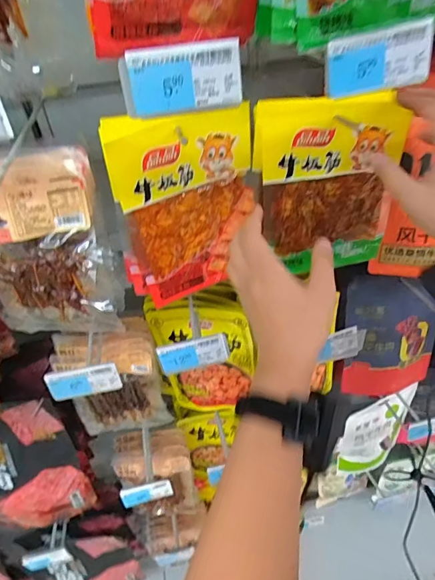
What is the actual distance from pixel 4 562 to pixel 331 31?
1.062 metres

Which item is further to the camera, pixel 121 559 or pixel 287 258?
pixel 121 559

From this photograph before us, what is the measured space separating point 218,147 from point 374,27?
175 millimetres

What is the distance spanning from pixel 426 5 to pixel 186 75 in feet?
0.764

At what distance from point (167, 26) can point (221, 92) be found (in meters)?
0.086

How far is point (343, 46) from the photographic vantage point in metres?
0.309

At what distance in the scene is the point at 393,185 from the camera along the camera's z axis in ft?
1.272

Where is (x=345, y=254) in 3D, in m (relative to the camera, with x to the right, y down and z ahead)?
(0.164, -0.046, 0.533)

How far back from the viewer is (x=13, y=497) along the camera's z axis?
0.748 m

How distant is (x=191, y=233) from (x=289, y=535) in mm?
317

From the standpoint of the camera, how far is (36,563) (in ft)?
2.483

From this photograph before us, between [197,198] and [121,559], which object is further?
[121,559]

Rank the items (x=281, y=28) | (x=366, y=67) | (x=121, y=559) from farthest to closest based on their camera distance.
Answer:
(x=121, y=559), (x=281, y=28), (x=366, y=67)

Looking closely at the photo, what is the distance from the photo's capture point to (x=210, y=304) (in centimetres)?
65.9

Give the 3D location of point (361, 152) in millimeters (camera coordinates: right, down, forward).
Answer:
(155, -148, 446)

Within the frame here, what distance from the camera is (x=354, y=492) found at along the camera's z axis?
1.195 meters

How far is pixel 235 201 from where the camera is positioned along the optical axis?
0.487 m

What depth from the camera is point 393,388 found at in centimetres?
81.5

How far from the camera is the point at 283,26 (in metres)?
0.358

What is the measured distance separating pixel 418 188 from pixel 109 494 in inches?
36.28

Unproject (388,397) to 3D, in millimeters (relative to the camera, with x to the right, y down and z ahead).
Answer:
(350, 219, 848)

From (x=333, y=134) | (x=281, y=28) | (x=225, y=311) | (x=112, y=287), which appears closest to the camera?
(x=281, y=28)
